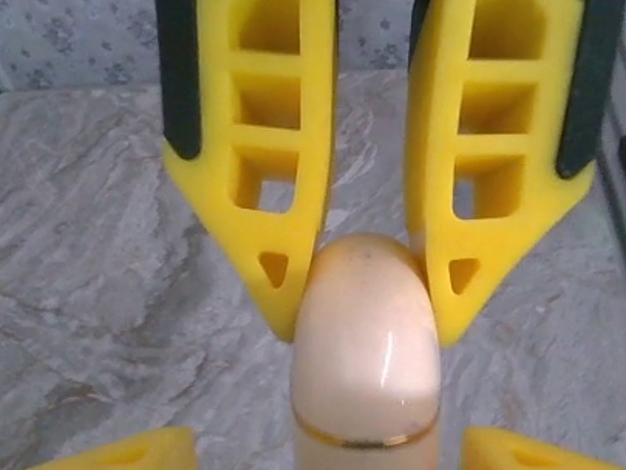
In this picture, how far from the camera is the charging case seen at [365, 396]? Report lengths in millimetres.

Roughly 79 millimetres.

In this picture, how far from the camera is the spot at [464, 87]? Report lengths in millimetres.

Roughly 89 millimetres.

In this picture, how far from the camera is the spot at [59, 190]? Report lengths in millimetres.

Roughly 564 millimetres.

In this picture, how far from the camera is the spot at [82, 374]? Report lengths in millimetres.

Roughly 404 millimetres.

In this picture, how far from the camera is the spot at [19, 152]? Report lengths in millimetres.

Roughly 625 millimetres.

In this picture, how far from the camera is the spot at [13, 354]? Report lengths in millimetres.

Roughly 426 millimetres.

